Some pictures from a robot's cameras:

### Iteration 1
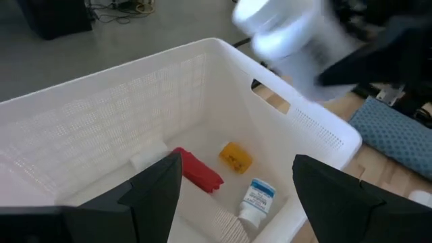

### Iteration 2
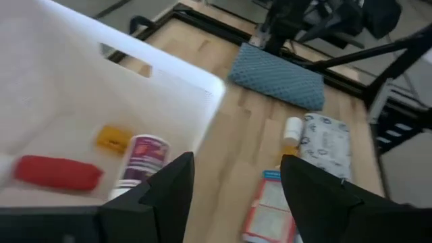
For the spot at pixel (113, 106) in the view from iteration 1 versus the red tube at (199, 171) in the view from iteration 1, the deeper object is the red tube at (199, 171) in the view from iteration 1.
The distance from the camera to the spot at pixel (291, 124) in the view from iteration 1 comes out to 0.349 m.
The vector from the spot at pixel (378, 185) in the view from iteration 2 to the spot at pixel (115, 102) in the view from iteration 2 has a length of 0.636 m.
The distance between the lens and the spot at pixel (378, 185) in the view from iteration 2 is 0.546 m.
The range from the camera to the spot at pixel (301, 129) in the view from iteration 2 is 0.530 m.
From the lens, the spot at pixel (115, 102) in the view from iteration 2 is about 0.360 m away.
